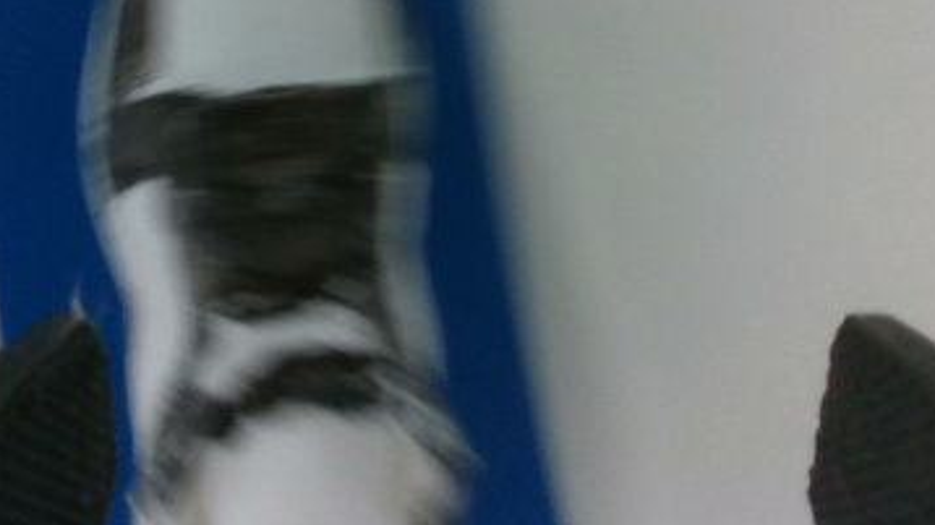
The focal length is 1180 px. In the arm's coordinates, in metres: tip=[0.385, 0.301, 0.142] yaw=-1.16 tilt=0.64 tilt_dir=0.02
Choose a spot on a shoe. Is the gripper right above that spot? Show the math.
Shoe: pixel (267, 137)
Going straight down, the gripper lands at: (353, 398)
Offset right in the image ≈ -0.012 m
Offset up in the image ≈ 0.037 m
Image right, in the arm's axes = (cos(yaw), sin(yaw)) = (cos(-1.16), sin(-1.16)) = (0.399, -0.917)
Image up, in the arm's axes = (-sin(yaw), cos(yaw)) = (0.917, 0.399)
Move = offset right * image right + offset up * image up = -0.012 * (0.399, -0.917) + 0.037 * (0.917, 0.399) = (0.029, 0.026) m
Target = tip + move = (0.385, 0.301) + (0.029, 0.026) = (0.414, 0.327) m
Length of the move = sqrt(0.029^2 + 0.026^2) = 0.039 m
Lined up (within 0.02 m)? 0.039 >= 0.02, so no
